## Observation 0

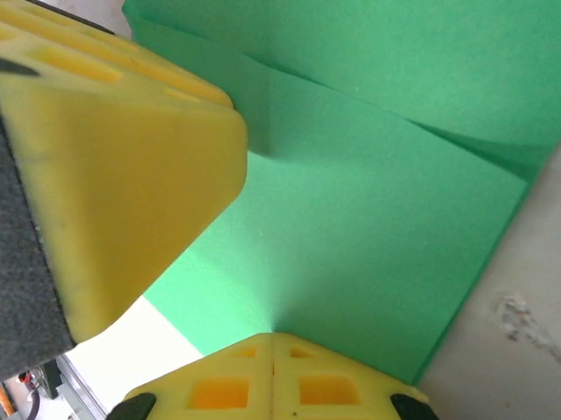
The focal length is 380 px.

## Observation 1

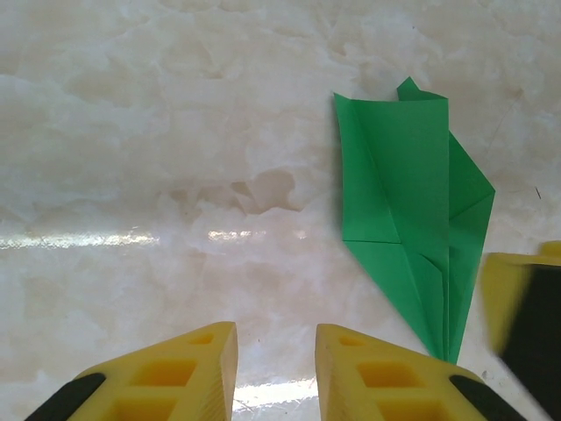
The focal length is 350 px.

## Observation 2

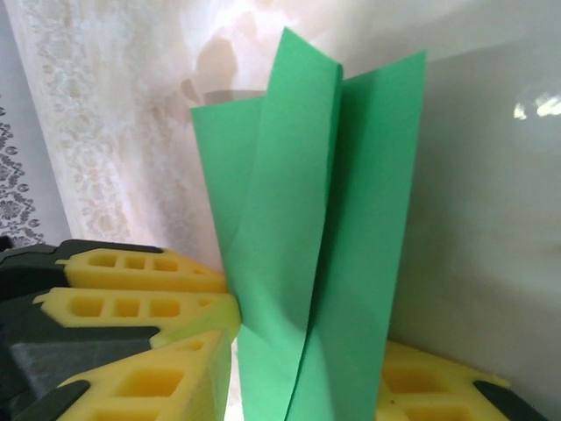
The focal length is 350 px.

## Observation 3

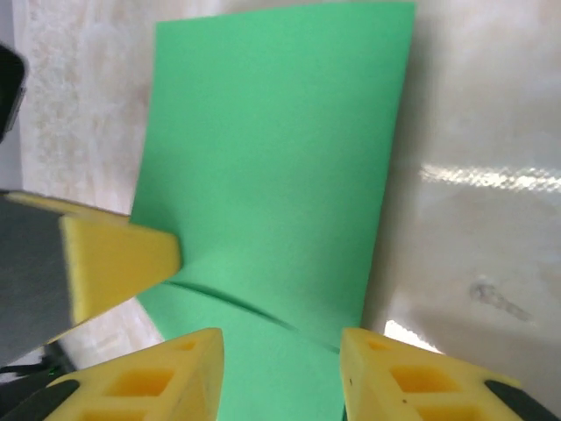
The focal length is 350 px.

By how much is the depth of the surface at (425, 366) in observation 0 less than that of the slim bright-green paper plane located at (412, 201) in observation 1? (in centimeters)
15.4 cm.
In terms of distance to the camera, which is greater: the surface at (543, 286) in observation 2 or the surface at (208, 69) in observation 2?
The surface at (208, 69) in observation 2.
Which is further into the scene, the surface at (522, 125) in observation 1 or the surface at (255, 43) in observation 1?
The surface at (522, 125) in observation 1.
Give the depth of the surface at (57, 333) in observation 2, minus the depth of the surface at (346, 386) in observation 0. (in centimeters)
2.2 cm.
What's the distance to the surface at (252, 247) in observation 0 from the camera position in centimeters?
8.8 cm.
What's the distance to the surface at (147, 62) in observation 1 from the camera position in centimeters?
19.9 cm.
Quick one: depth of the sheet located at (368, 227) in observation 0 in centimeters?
6.5 cm.
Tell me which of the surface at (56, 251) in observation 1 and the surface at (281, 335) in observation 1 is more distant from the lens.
The surface at (281, 335) in observation 1.
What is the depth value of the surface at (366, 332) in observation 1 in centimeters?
22.8 cm.
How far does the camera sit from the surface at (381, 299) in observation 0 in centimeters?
6.8 cm.
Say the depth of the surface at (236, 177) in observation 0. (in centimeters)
6.8 cm.
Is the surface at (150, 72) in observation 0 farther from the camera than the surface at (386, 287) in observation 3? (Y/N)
N.
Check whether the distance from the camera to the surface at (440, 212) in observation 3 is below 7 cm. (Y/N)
N.
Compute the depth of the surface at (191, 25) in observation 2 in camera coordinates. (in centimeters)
11.5 cm.
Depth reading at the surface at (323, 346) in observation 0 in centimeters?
8.1 cm.
